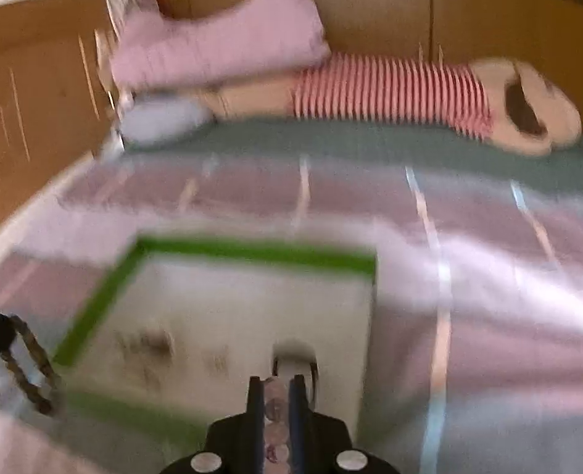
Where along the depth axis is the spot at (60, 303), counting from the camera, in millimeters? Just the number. 445
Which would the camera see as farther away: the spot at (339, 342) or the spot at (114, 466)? spot at (339, 342)
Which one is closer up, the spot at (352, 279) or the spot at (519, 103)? spot at (352, 279)
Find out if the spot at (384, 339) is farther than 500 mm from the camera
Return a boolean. False
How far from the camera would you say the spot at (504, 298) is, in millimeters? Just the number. 407
